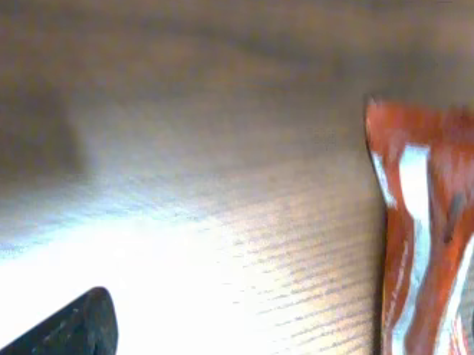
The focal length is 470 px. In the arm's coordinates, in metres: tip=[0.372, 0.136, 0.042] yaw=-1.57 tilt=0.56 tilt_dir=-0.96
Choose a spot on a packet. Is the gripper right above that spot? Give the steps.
Packet: at (444, 154)
Spot straight below the gripper: (205, 249)
Offset right in the image ≈ 0.091 m
Offset up in the image ≈ 0.026 m
Image right, in the arm's axes = (cos(yaw), sin(yaw)) = (cos(-1.57), sin(-1.57)) = (0.001, -1.000)
Image up, in the arm's axes = (-sin(yaw), cos(yaw)) = (1.000, 0.001)
Move = offset right × image right + offset up × image up = 0.091 × (0.001, -1.000) + 0.026 × (1.000, 0.001) = (0.026, -0.091) m
Target = tip + move = (0.372, 0.136) + (0.026, -0.091) = (0.398, 0.045) m
Length of the move = √(0.026² + (-0.091)²) = 0.095 m
Lined up (within 0.02 m)? 0.095 ≥ 0.02, so no
